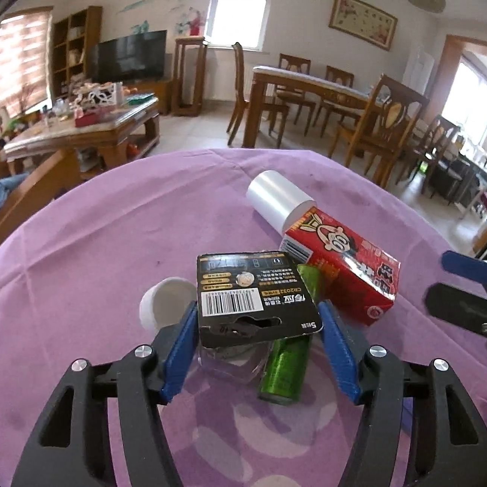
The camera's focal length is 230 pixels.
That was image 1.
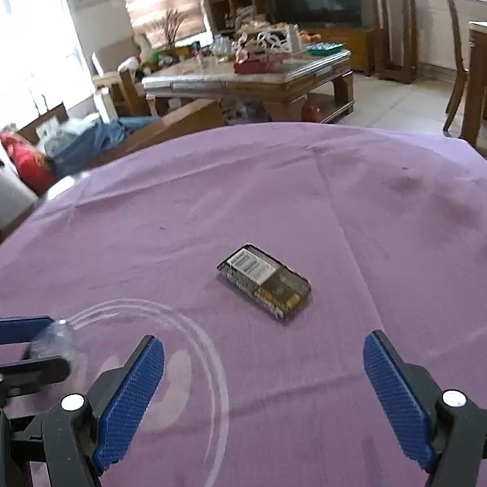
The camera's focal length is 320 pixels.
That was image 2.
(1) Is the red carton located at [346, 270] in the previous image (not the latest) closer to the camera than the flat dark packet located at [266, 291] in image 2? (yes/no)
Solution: yes
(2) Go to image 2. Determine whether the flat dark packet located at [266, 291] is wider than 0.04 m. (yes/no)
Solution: no
